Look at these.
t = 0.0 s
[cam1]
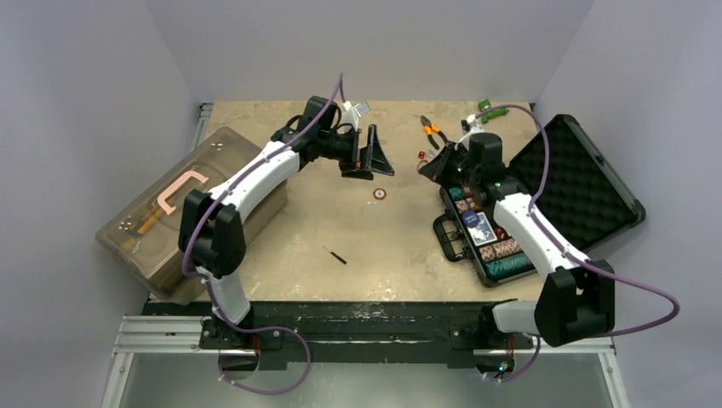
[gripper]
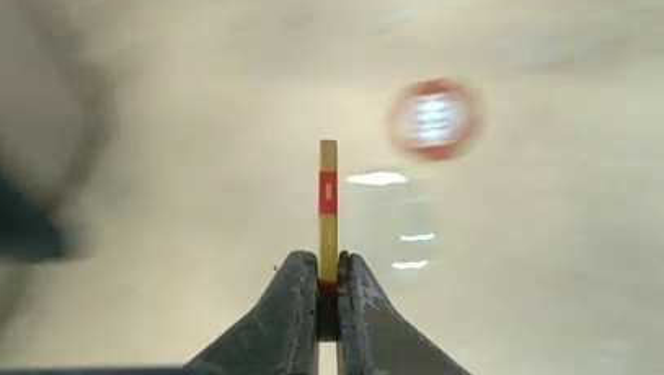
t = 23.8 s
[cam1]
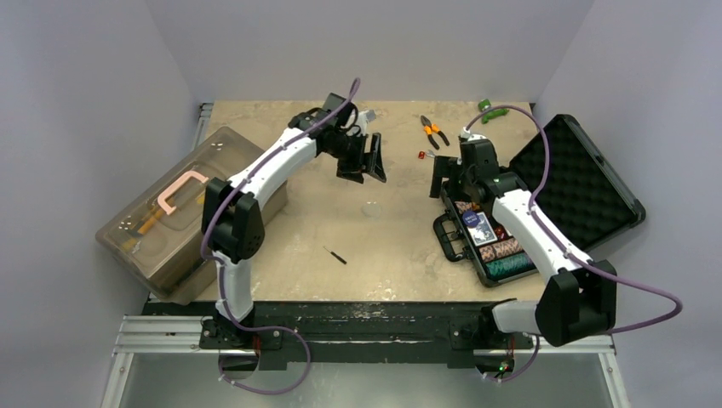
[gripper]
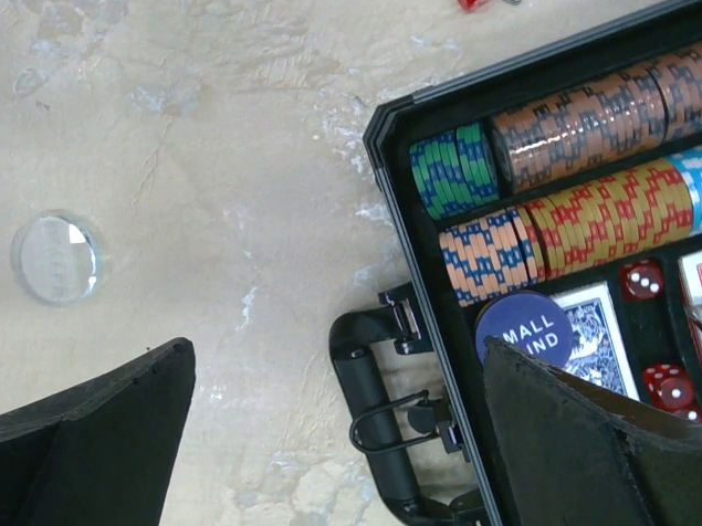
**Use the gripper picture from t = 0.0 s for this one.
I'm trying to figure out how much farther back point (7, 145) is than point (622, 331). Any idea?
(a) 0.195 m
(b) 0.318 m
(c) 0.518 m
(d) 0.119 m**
(a)

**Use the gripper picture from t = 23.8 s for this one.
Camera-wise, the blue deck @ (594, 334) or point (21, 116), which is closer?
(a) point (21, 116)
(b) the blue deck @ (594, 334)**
(b)

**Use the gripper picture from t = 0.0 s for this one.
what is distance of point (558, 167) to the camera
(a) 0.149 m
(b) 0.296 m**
(b)

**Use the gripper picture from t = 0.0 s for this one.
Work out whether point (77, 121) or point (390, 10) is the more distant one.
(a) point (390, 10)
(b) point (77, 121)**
(b)

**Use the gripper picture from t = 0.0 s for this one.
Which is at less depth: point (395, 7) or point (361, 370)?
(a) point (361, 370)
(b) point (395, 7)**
(a)

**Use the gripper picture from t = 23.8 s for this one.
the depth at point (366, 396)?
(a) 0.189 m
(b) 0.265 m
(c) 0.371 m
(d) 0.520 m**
(b)

